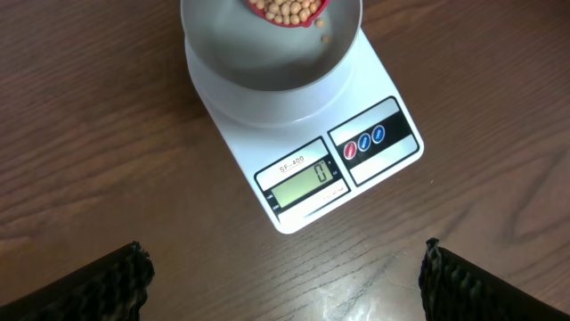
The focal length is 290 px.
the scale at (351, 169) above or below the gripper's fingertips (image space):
above
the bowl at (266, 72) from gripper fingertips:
16.8 cm
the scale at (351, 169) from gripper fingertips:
17.1 cm
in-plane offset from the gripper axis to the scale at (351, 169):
5.7 cm to the right, then 4.7 cm down
